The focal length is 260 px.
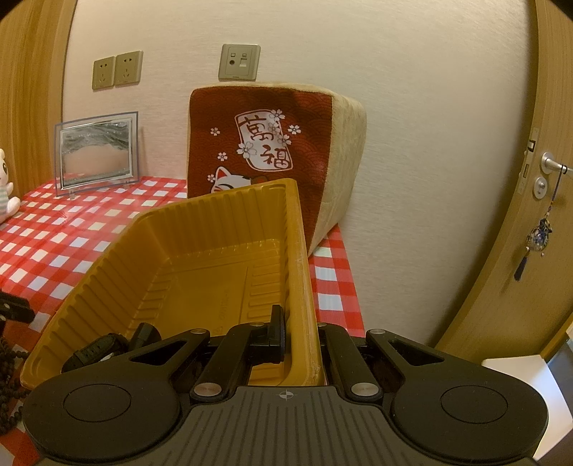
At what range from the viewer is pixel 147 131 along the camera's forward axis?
0.55m

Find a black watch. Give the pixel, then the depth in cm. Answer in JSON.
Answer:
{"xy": [95, 350], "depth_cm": 14.1}

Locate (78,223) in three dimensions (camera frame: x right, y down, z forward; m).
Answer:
(-0.375, -0.043, 0.374)

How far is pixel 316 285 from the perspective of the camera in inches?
12.73

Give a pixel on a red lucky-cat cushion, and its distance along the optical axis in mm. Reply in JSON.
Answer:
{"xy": [272, 151], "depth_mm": 322}

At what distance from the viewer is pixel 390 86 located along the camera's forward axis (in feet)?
1.57

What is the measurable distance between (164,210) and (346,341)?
263mm

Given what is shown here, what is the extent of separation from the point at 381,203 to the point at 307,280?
0.55 meters

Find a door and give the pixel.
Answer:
(544, 201)

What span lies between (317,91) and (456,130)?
0.47 meters

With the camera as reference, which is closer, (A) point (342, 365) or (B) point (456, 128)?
(A) point (342, 365)

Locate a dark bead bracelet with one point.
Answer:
(9, 376)

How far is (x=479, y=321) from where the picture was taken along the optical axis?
1.961ft

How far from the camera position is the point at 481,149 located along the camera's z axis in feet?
1.70

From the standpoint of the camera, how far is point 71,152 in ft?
1.42

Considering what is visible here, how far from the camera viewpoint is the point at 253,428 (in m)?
0.04

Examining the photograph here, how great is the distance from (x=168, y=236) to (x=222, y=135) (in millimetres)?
162

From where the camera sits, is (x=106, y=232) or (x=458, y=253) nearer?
(x=106, y=232)

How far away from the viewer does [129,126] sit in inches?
19.54

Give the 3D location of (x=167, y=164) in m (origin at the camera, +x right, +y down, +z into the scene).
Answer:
(-0.295, -0.206, 0.593)

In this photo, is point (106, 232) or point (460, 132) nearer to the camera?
point (106, 232)
